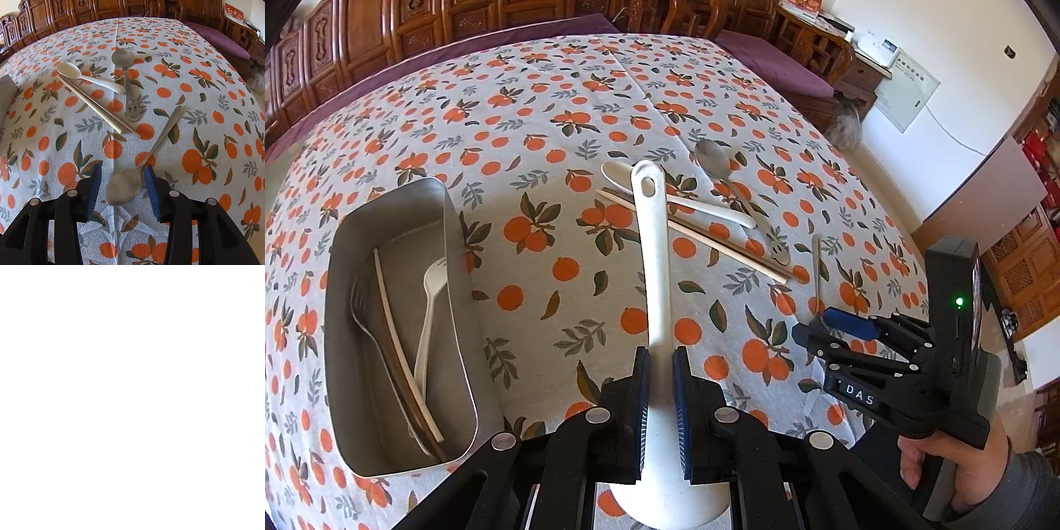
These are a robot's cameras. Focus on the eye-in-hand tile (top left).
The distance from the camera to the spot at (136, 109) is 16.3 cm.
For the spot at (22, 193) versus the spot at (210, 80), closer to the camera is the spot at (22, 193).
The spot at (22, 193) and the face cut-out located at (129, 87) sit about 21.6 cm from each other.
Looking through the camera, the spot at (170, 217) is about 6.1 cm away.
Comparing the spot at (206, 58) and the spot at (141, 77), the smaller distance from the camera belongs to the spot at (141, 77).
